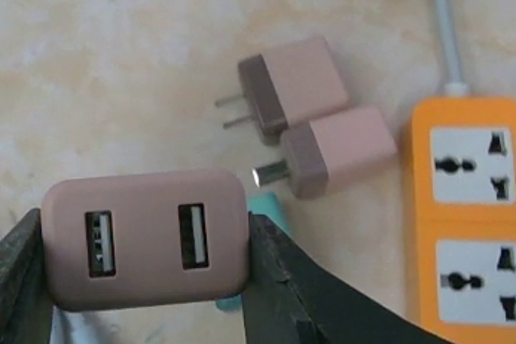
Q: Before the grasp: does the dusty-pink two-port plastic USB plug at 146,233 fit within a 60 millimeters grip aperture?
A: yes
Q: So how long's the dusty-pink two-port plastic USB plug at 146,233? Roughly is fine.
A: 39 millimeters.
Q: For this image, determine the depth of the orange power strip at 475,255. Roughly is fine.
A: About 266 millimeters from the camera.
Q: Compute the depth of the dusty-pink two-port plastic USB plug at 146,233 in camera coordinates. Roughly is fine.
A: Approximately 122 millimeters.
